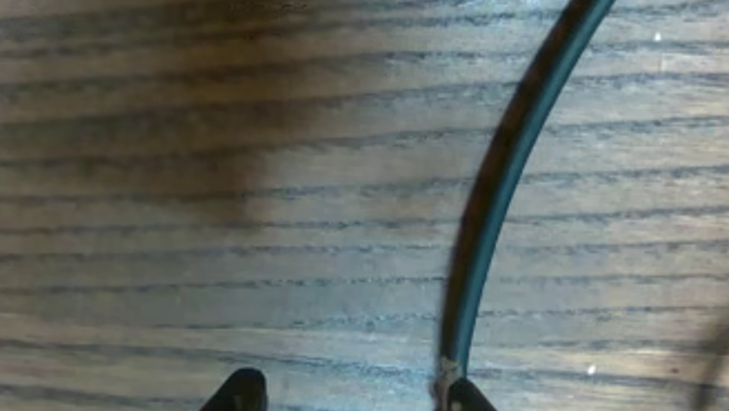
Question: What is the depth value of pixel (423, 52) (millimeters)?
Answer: around 109 mm

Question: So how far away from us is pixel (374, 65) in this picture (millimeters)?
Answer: around 109 mm

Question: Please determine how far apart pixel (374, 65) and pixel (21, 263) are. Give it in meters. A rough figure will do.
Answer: around 0.07 m

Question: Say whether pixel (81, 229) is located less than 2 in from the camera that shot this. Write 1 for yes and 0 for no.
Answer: 0

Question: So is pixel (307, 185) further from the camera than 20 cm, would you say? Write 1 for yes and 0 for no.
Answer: 0

